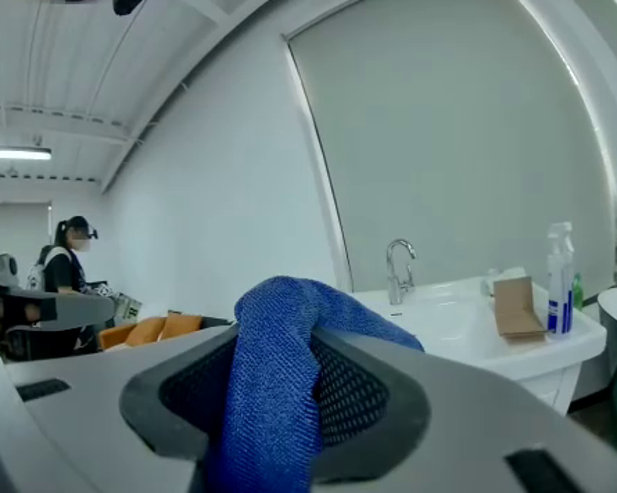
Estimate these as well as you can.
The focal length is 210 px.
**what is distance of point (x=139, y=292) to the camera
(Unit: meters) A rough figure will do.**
Roughly 2.3 meters

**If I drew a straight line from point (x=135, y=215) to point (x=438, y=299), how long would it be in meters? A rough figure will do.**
Roughly 3.0 meters

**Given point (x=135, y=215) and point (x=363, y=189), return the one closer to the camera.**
Point (x=363, y=189)

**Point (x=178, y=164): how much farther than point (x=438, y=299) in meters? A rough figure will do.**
Roughly 0.7 meters

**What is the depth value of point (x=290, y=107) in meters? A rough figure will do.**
Roughly 1.0 meters

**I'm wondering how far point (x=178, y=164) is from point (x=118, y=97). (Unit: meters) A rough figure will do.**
Roughly 1.1 meters

